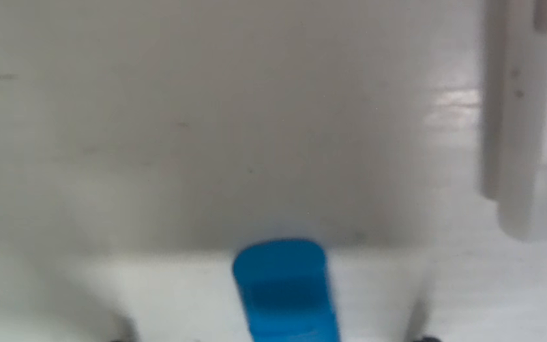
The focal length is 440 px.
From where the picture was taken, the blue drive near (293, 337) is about 3.4in away.
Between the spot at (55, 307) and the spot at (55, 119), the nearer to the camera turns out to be the spot at (55, 119).
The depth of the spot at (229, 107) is 2.5in.
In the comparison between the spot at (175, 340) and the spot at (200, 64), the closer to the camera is the spot at (200, 64).
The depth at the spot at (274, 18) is 2.2in.
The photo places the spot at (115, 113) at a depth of 2.6in.
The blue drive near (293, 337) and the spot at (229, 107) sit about 1.8in from each other.
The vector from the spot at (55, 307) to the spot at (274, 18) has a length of 2.9in.
